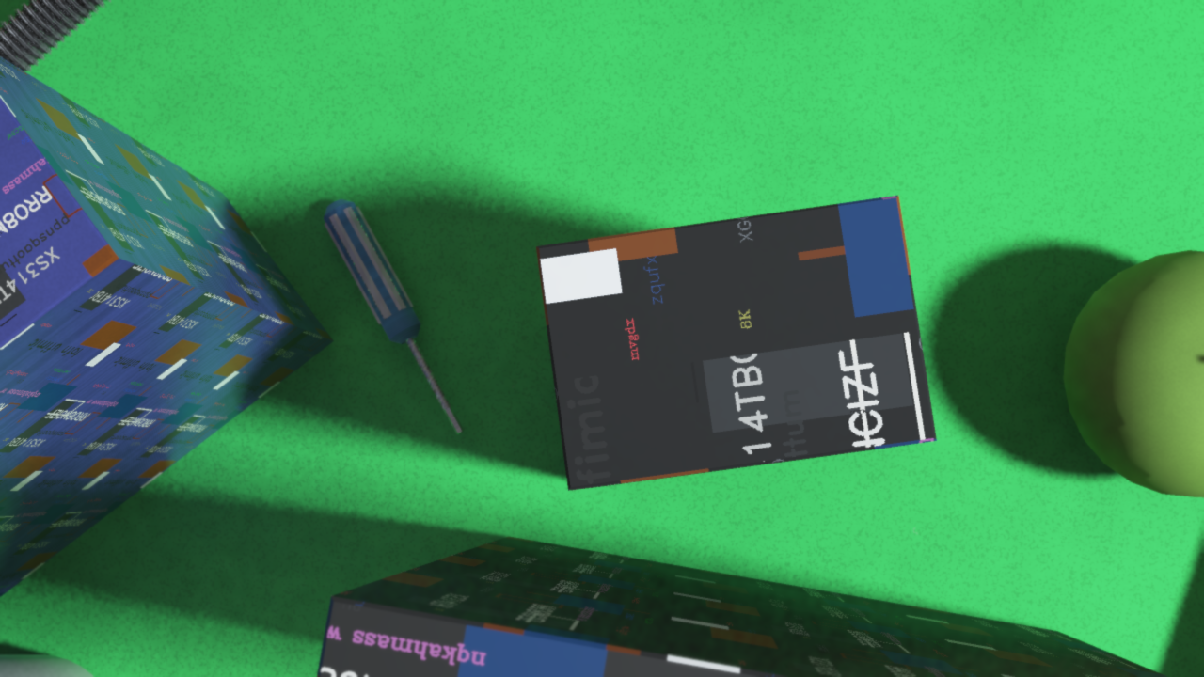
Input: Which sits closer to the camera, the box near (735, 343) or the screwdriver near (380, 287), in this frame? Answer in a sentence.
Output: The box is closer to the camera.
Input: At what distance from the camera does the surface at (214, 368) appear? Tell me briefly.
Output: Estimated at 0.489 m.
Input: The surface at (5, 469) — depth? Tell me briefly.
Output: 0.433 m, roughly.
